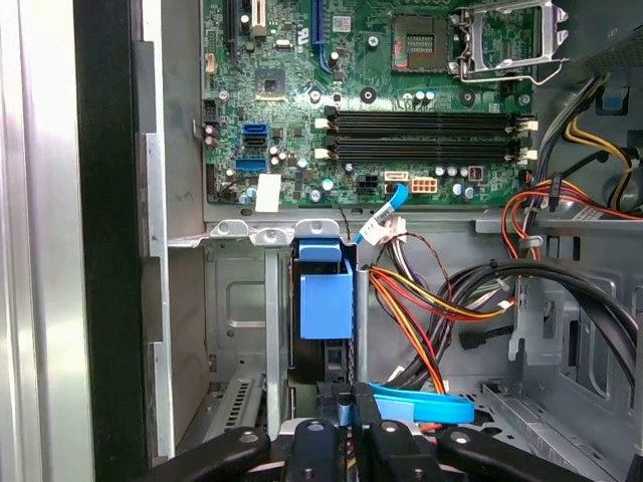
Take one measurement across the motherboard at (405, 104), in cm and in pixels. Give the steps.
Actual size ≈ 24.0 cm
Edges: (203, 104), (529, 104)
Apparent size = 529 - 203 = 326 px
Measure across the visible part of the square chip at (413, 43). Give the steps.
Actual size ≈ 4.1 cm
Edges: (392, 43), (447, 43)
Apparent size = 447 - 392 = 55 px
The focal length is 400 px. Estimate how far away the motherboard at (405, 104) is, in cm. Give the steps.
Distance = focal length · actual size / apparent size = 400 · 24.0 / 326 = 29.4 cm
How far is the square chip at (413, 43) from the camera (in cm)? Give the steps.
Distance = focal length · actual size / apparent size = 400 · 4.1 / 55 = 29.8 cm
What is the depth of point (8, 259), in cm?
30.4
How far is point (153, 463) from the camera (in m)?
0.147
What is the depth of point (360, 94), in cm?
29.0
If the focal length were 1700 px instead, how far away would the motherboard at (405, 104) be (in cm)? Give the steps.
Distance = focal length · actual size / apparent size = 1700 · 24.0 / 326 = 125.2 cm
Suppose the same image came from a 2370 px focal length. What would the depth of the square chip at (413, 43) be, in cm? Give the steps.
Distance = focal length · actual size / apparent size = 2370 · 4.1 / 55 = 176.7 cm
